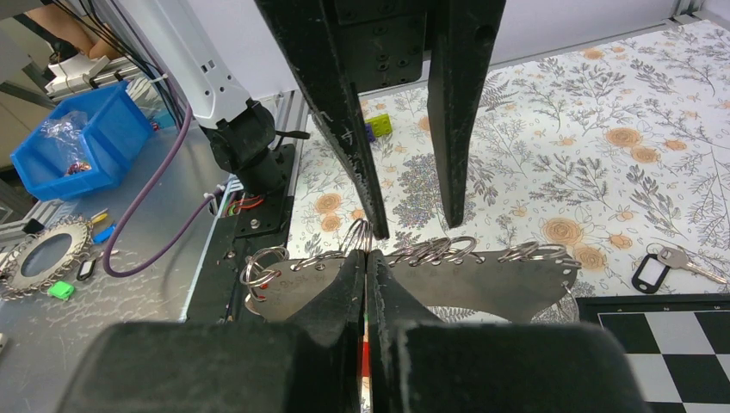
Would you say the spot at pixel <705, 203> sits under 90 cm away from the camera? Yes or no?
yes

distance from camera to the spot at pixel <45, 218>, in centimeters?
70.2 cm

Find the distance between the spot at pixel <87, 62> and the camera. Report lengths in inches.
47.1 in

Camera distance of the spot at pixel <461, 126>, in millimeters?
146 mm

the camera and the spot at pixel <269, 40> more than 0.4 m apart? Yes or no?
yes

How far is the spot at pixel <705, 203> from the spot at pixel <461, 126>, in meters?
0.405 m

